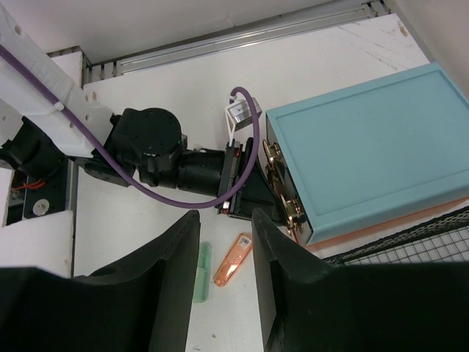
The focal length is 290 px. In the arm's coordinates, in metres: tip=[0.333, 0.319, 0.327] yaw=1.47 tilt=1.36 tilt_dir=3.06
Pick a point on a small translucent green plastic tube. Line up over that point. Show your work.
Small translucent green plastic tube: at (202, 274)
Spot straight below the gripper: (248, 288)
Gap right in the picture ≈ -0.065 m
Gap up in the picture ≈ 0.019 m
Picture right, in the arm's axes = (cos(yaw), sin(yaw)) = (cos(1.47), sin(1.47)) = (0.101, 0.995)
Picture up, in the arm's axes = (-sin(yaw), cos(yaw)) = (-0.995, 0.101)
Move = gap right · picture right + gap up · picture up = -0.065 · (0.101, 0.995) + 0.019 · (-0.995, 0.101) = (-0.025, -0.063) m
Goal = tip + move = (0.333, 0.319) + (-0.025, -0.063) = (0.308, 0.256) m
Distance to move = √((-0.025)² + (-0.063)²) = 0.068 m
Already lined up (within 0.02 m)? 0.068 ≥ 0.02, so no
